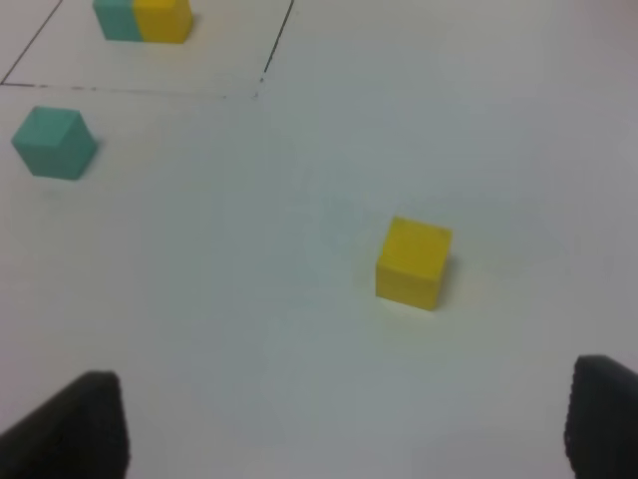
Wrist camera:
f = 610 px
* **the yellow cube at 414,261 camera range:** 37.2 cm
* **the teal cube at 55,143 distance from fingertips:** 40.3 cm
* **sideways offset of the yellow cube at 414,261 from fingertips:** right by 6.2 cm
